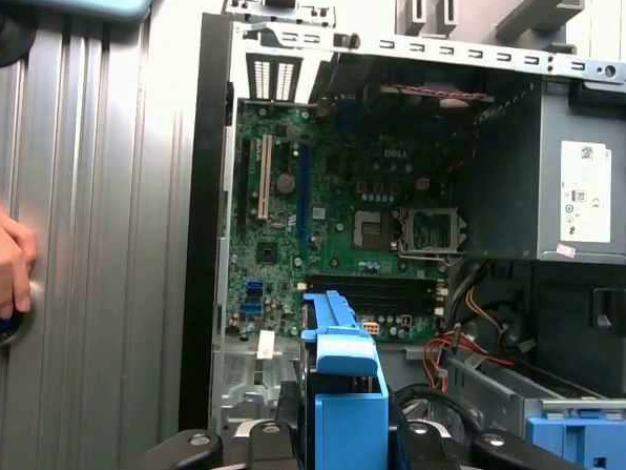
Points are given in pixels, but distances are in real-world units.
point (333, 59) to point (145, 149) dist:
22.7 cm
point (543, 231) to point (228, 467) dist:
30.1 cm
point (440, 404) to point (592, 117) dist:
28.7 cm
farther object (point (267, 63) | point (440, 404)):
point (440, 404)
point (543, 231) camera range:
31.7 cm
